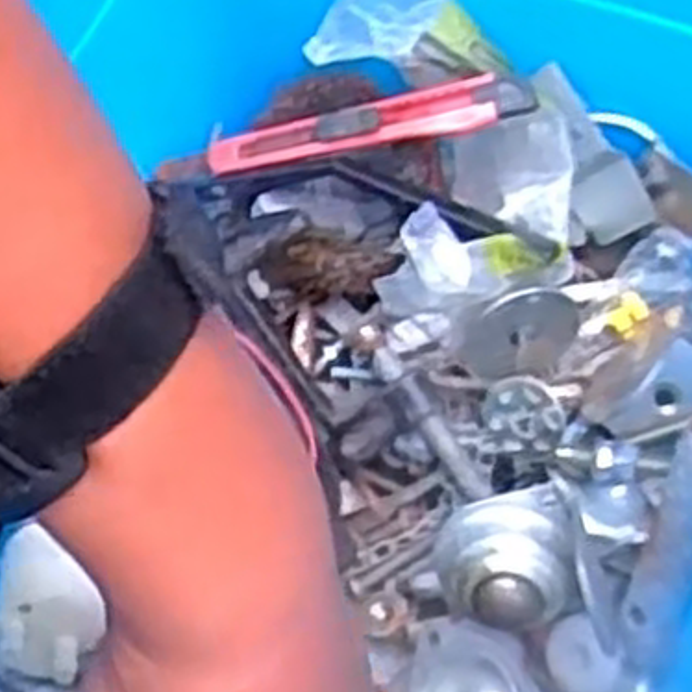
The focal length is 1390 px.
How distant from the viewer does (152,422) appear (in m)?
0.28

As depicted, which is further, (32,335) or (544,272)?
(544,272)

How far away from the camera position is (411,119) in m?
0.46

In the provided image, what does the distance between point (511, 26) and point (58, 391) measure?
253 mm

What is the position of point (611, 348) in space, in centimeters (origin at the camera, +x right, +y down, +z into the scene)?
(9.1, 0.1, 48.2)

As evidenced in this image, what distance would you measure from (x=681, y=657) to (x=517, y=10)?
220mm

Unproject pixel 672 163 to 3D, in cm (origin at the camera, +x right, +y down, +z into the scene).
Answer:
(11.0, -6.2, 47.1)

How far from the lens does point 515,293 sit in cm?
44.4

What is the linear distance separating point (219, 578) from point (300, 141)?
22.5cm

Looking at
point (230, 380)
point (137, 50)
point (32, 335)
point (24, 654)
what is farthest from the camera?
point (137, 50)

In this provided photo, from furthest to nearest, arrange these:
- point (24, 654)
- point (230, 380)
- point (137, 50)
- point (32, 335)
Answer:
point (137, 50)
point (24, 654)
point (230, 380)
point (32, 335)

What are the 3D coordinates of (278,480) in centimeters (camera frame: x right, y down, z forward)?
(-1.4, 2.8, 29.7)

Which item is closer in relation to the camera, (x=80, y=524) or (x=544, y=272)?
(x=80, y=524)

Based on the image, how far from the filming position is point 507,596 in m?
0.45

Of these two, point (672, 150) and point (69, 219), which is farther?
point (672, 150)

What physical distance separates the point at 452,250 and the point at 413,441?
79mm

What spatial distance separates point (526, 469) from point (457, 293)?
72 millimetres

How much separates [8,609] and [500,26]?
0.25 m

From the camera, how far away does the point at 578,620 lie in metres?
0.47

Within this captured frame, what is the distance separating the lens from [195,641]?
29.7 centimetres

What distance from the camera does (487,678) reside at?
1.516ft

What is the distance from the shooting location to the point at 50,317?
26.1cm

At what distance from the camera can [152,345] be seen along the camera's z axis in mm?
274
